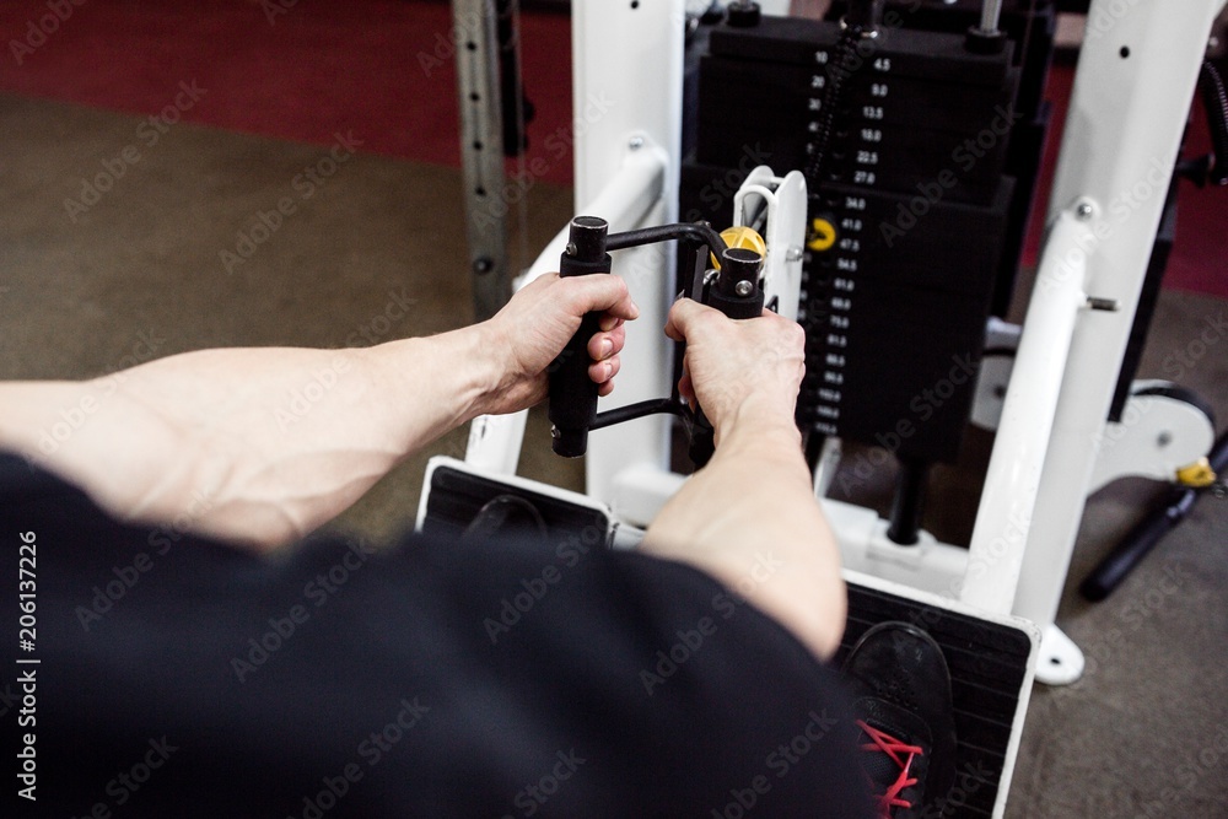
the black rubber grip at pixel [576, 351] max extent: 0.135 m
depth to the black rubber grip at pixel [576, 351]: 0.934 m
